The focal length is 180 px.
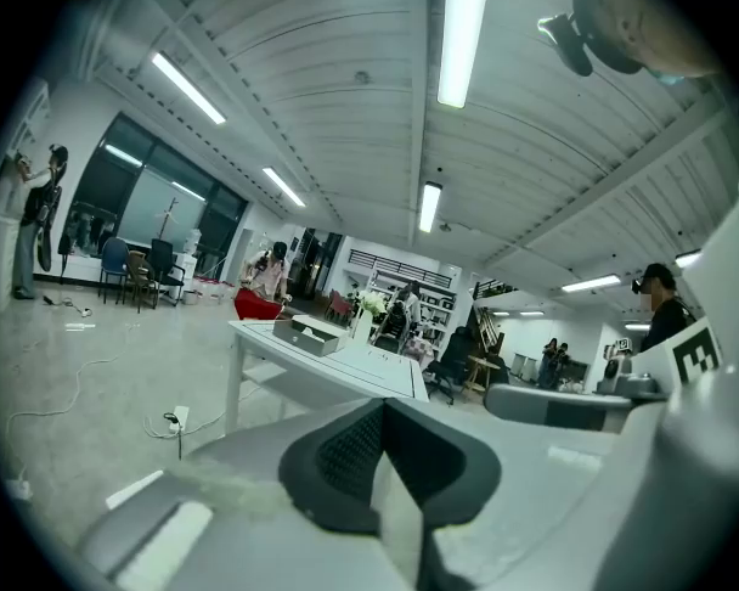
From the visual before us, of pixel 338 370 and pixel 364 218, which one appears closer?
pixel 338 370

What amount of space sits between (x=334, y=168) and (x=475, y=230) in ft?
7.486

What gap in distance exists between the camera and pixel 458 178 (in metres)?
1.844

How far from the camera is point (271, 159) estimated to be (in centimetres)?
248.5

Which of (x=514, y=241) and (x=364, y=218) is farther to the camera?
(x=364, y=218)

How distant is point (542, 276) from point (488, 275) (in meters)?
1.180

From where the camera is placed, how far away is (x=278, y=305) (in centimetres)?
196.4

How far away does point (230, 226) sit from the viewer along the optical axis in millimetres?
3619

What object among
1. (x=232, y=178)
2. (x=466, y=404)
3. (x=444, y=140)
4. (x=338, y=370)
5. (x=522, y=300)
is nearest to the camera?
(x=338, y=370)

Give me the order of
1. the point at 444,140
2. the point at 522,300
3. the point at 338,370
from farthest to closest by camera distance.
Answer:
the point at 522,300
the point at 444,140
the point at 338,370

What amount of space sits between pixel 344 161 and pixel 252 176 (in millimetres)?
2341

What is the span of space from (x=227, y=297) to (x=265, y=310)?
243.1 centimetres

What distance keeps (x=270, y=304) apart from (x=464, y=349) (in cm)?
259.7

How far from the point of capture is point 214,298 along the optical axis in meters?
3.056

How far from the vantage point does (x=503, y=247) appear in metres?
2.823

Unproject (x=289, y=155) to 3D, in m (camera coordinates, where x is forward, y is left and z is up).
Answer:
(2.182, 1.145, 2.020)

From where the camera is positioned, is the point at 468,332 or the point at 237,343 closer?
the point at 237,343

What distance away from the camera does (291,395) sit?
0.632 m

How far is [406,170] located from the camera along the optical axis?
6.824 ft

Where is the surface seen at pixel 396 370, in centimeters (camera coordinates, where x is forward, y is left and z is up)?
(72.9, -11.4, -31.5)

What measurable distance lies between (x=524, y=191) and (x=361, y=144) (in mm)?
1949

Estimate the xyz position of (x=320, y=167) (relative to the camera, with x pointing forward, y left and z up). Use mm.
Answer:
(2478, 761, 1973)

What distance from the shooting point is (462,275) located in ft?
12.358
